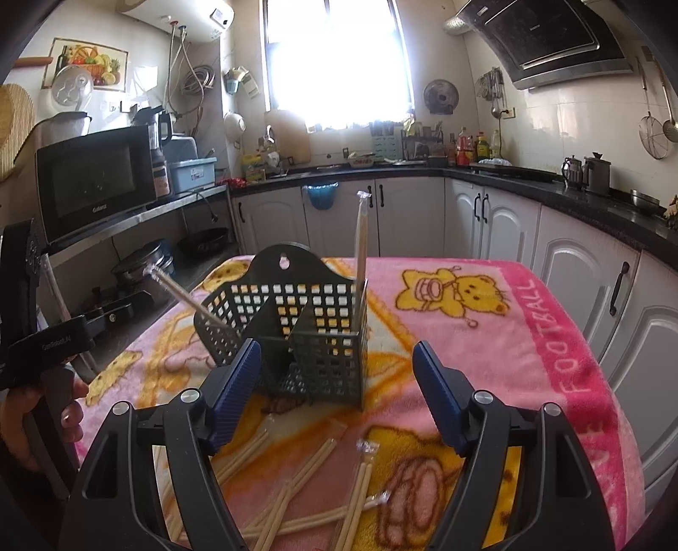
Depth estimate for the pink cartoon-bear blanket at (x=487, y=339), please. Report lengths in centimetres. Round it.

Roughly 32 cm

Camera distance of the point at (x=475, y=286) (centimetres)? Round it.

Roughly 45 cm

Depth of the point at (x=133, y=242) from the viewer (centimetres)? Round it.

Roughly 99 cm

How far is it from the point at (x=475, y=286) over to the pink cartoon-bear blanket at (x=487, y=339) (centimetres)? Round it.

Roughly 16 cm

